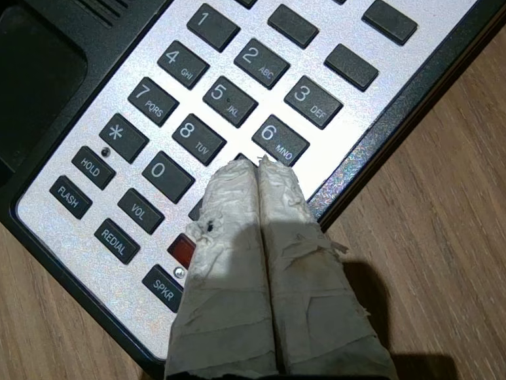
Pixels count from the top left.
the keys at (216, 103) overall length ... 15 millimetres
the keys at (216, 103) width ... 10 millimetres
camera-to-red key at (181, 249) distance ... 133 millimetres
